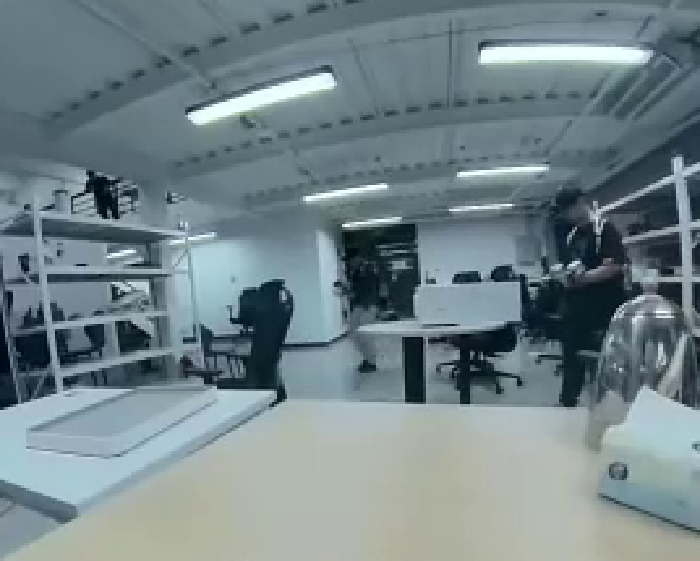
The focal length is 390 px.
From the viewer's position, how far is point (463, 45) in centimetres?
307.7

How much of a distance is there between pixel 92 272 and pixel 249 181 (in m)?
2.707

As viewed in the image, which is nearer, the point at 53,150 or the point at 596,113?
the point at 53,150

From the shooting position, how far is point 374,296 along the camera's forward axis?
207.66 inches

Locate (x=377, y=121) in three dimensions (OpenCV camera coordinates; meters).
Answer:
(0.317, -1.718, 4.341)

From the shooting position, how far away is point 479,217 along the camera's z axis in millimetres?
5381

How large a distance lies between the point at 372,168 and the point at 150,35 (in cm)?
336.3

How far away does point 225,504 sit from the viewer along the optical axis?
38.9cm

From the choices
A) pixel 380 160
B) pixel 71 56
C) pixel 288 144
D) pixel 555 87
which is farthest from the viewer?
pixel 380 160

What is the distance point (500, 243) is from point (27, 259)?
5314 millimetres

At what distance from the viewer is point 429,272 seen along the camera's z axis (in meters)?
5.470

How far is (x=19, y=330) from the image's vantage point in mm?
2425

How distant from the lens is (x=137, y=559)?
274 mm

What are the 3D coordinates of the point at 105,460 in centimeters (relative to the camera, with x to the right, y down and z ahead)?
(-38.4, 27.3, 50.0)

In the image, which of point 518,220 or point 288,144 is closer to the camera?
point 288,144

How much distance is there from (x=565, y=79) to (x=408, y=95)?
1480mm

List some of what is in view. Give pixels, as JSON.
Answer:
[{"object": "white box", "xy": [669, 460]}]

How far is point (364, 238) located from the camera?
5.468 meters
